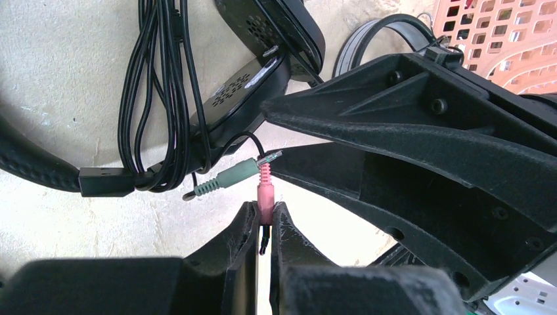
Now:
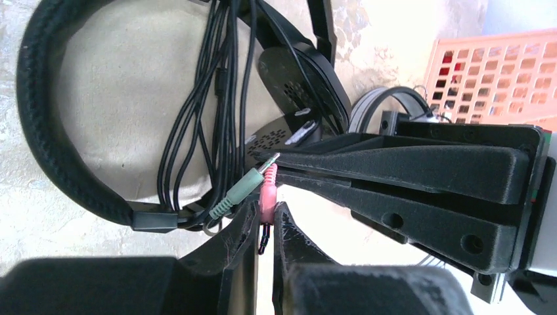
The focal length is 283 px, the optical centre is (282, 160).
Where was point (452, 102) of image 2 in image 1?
[467, 31]
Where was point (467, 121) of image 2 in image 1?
[484, 51]
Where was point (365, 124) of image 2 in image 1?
[357, 61]
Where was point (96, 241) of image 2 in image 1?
[60, 200]
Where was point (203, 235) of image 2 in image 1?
[182, 191]
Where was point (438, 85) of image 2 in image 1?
[450, 14]
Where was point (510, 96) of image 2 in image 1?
[536, 13]
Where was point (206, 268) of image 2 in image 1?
on the gripper
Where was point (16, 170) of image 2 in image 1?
out of view
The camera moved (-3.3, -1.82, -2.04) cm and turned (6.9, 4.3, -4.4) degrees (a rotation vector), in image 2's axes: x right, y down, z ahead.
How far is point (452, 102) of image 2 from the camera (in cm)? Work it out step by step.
Match in image 1: (467, 31)
Lens distortion: small
With the camera's turn undone = (467, 31) rotated by (-6.9, -4.3, 4.4) degrees = (438, 87)
Parallax in y = 87 - 102 = -15 px
Pixels from centre = 87 - 160 = -73 px
Depth = (focal length · move down - pixels from centre · move ahead) / parallax = (283 · (-1.82) - (-73) · (-2.04)) / (-15) = (-515.06 - 148.92) / (-15) = -663.98 / (-15) = 44.3 cm
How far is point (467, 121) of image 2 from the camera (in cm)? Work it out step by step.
Match in image 1: (484, 51)
Lens distortion: small
With the camera's turn undone = (484, 51) rotated by (-6.9, -4.3, 4.4) degrees = (453, 106)
Parallax in y = 106 - 121 = -15 px
Pixels from centre = 106 - 160 = -54 px
Depth = (focal length · move down - pixels from centre · move ahead) / parallax = (283 · (-1.82) - (-54) · (-2.04)) / (-15) = (-515.06 - 110.16) / (-15) = -625.22 / (-15) = 41.7 cm
